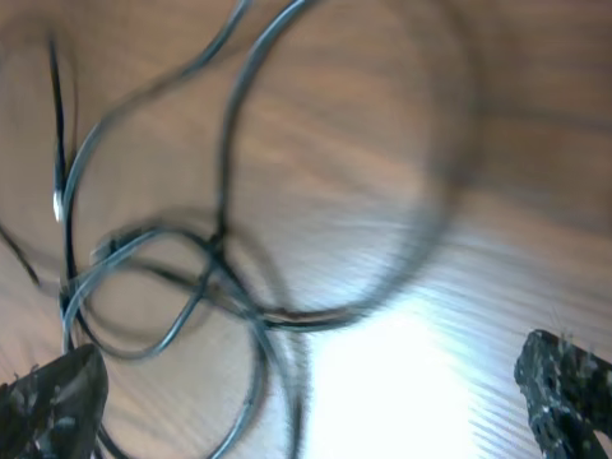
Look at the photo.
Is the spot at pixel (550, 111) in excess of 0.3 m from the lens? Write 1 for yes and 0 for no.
0
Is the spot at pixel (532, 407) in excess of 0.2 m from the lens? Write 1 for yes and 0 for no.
0
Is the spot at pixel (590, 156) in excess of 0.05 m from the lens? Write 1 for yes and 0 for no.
1
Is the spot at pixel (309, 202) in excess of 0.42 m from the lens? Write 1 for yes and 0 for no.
0
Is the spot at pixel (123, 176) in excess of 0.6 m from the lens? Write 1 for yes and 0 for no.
0
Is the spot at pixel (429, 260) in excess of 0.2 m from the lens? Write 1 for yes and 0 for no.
0
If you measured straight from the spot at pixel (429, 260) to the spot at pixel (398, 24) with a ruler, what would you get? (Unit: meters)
About 0.089 m, straight-line.
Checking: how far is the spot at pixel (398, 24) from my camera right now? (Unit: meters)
It's about 0.155 m away.
